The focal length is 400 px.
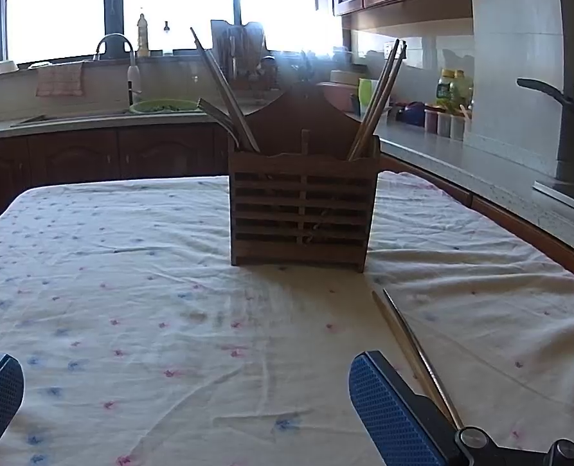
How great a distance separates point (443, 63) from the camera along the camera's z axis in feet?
4.66

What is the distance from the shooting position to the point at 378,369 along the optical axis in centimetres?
10.4

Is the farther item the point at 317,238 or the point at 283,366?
the point at 317,238

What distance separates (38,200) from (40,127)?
2.834 ft

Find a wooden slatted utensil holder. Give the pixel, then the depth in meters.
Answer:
(301,210), 0.384 meters

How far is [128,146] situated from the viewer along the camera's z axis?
1.32 m

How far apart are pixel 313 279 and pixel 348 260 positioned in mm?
47

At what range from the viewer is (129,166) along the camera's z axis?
1349 millimetres

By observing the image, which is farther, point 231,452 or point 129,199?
point 129,199

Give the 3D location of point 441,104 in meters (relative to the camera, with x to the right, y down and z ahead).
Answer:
(0.598, -0.464, 1.354)

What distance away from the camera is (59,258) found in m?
0.37

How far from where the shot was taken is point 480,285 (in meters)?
0.39

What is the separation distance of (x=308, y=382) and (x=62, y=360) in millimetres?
170

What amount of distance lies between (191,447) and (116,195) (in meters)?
0.49

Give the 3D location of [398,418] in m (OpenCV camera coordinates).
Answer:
(0.030, 0.044, 0.087)

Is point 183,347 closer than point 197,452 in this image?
No

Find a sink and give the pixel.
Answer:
(112, 108)

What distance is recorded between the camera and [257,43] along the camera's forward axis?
1.68 metres

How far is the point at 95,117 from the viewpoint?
129.6 cm
